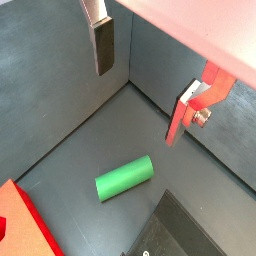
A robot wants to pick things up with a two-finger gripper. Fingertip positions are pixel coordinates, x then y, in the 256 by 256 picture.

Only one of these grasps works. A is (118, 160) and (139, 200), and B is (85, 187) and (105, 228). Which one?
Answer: A

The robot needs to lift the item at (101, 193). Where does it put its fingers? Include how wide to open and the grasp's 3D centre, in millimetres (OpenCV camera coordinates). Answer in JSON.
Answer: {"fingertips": [[120, 165], [130, 198]], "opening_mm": 52, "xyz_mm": [0, 72, 287]}

